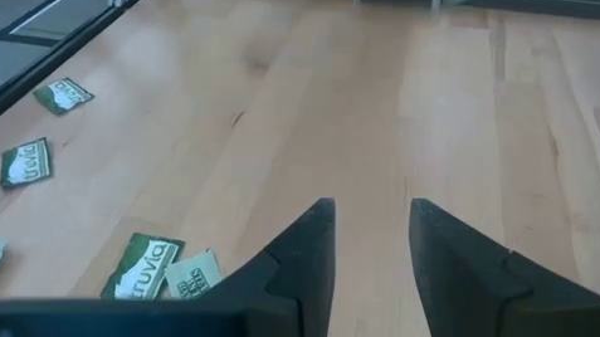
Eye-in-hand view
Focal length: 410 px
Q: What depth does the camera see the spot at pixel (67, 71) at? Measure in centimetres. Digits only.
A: 46.8
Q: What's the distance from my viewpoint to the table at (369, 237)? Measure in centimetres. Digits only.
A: 29.8
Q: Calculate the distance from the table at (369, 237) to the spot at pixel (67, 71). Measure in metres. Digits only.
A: 0.387
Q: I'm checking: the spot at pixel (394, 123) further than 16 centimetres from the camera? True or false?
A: true
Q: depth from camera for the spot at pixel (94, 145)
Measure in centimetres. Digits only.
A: 38.2
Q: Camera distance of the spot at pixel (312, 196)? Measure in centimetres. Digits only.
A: 32.8
